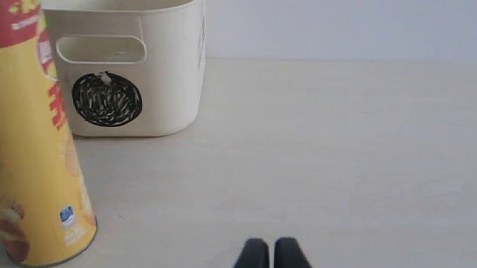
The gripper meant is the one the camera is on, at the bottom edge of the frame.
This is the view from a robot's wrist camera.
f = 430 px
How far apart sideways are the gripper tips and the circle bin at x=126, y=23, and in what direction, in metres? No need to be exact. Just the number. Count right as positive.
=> -0.13
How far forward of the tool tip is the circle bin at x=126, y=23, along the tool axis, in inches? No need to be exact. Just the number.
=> 12
